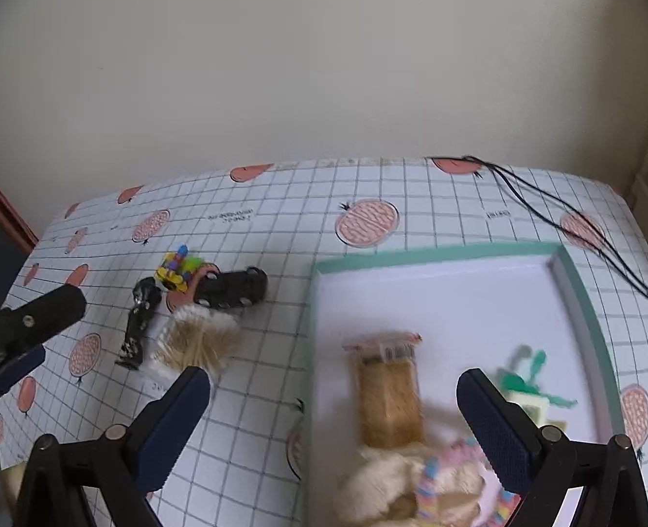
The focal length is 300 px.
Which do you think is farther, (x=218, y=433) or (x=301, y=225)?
(x=301, y=225)

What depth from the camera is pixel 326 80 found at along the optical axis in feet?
1.11

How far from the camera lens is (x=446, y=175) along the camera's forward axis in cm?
33.0

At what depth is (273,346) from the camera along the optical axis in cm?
23.9

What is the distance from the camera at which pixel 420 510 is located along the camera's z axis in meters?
0.10

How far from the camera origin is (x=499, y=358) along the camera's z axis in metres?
0.19

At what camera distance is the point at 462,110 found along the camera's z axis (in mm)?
329

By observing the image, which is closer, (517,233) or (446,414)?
(446,414)

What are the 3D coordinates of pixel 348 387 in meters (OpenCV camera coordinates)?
(0.018, 0.089, 0.202)

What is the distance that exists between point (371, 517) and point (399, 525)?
0.63 inches

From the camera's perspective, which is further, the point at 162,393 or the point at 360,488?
the point at 162,393

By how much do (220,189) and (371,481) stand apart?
39.6cm

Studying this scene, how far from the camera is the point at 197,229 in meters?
0.36

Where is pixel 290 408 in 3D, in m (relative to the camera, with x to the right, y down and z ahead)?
(-0.025, 0.107, 0.203)

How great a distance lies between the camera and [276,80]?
349 mm

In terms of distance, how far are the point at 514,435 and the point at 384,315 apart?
17.4 cm

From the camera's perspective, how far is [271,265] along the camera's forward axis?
295 millimetres

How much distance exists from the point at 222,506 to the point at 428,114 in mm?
473

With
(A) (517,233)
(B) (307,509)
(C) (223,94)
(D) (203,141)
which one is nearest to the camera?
(B) (307,509)

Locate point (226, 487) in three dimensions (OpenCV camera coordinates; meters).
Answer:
(-0.074, 0.165, 0.169)

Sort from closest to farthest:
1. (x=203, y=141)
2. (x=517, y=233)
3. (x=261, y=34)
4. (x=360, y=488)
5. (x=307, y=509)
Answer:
(x=360, y=488) < (x=307, y=509) < (x=517, y=233) < (x=261, y=34) < (x=203, y=141)

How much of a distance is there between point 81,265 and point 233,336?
0.38 m

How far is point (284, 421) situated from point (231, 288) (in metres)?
0.12
